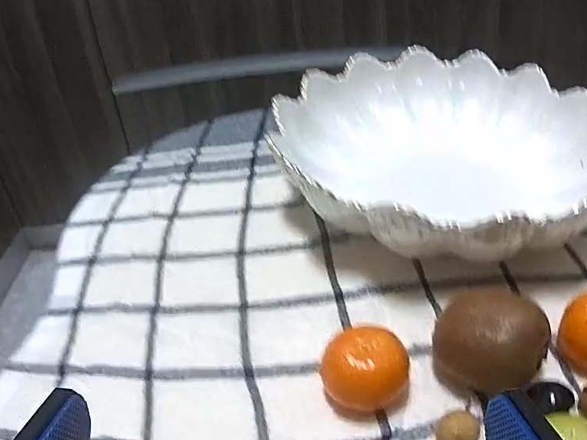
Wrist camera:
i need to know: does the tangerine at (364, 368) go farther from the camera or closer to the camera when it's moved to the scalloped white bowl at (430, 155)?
farther

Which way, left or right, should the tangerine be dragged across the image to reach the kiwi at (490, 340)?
right

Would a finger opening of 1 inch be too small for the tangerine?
yes

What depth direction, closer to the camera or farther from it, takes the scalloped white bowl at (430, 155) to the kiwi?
closer

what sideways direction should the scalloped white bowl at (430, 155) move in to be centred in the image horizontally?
left

